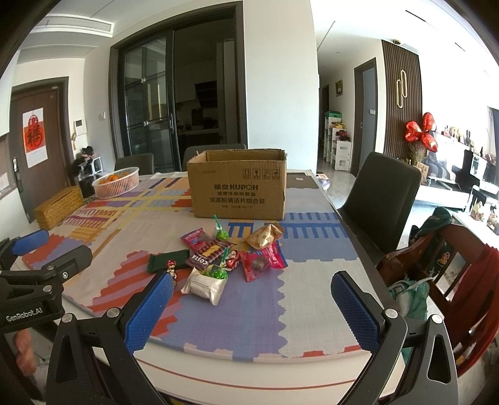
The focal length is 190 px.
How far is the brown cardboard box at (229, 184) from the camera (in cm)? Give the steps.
Real size ≈ 23.0 cm
Endpoints: (189, 184), (286, 184)
Size in pixels = 286 − 189 = 97 px
Distance from the camera = focal length × real size / size in pixels = 190 × 23.0 / 97 = 45.1 cm
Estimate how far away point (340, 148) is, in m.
3.265
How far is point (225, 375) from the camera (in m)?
0.163
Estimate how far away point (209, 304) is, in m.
0.261
